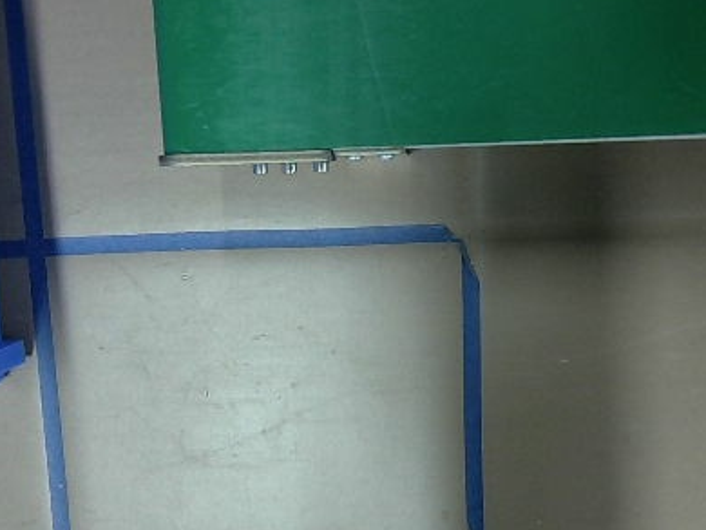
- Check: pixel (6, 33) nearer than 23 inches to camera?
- yep
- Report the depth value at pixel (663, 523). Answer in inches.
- Close to 18.5 inches.
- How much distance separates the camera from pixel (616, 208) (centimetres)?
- The depth is 45.3 centimetres.
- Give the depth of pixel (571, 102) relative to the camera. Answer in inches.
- The camera is 14.9 inches from pixel (571, 102).
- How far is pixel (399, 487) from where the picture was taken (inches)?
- Looks like 18.8 inches.
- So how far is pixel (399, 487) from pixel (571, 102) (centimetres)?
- 23.6 centimetres or so.
